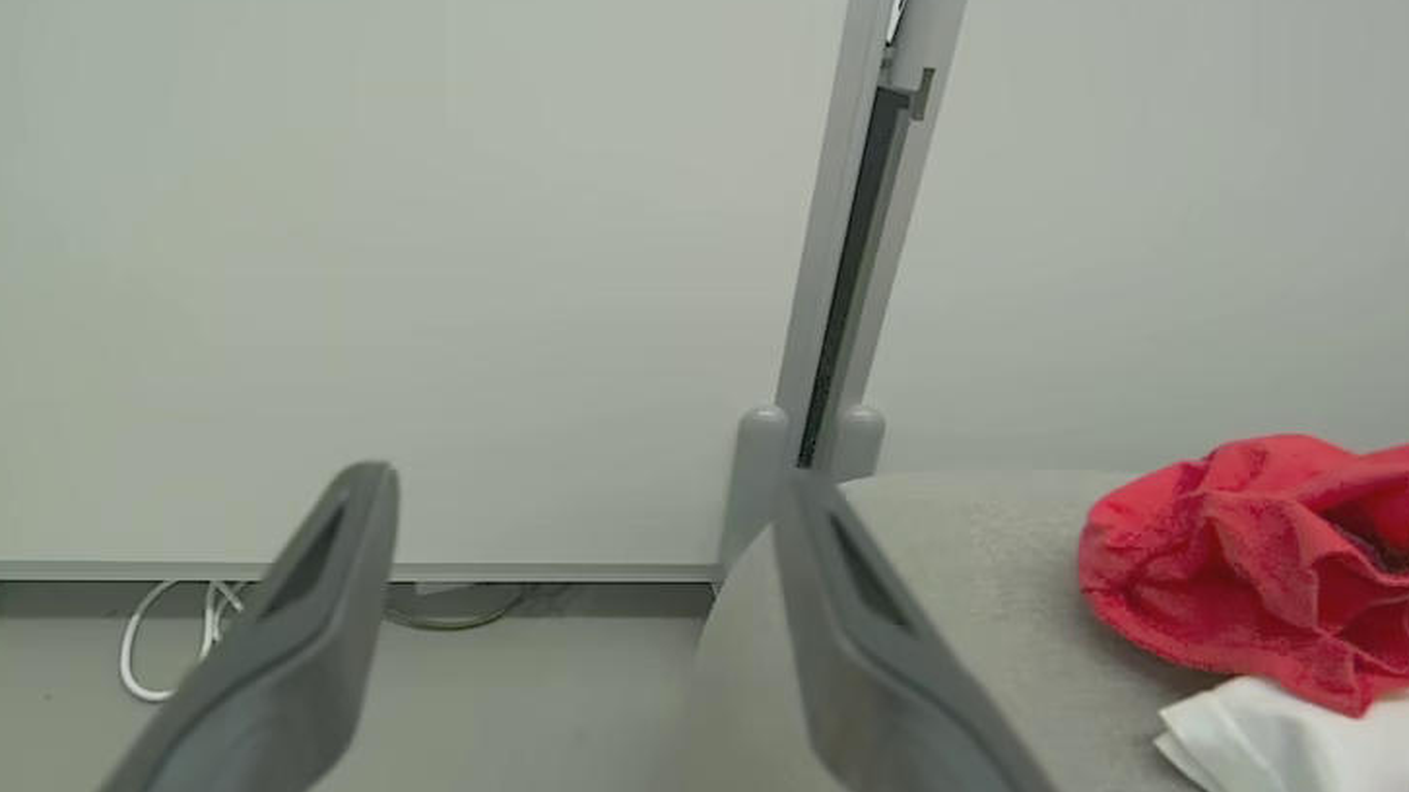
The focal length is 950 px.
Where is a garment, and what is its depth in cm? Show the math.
Location: (1301, 563)
Endpoints: (1373, 456), (1376, 700)
Apparent span = √((1376 − 1373)² + (700 − 456)²) = 244 px
Physical span ≈ 7.9 cm
Distance = focal length × physical span ÷ apparent span = 950 × 7.9 ÷ 244 = 30.8 cm
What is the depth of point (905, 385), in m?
0.759
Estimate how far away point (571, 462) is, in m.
0.776
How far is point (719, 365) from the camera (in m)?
0.738
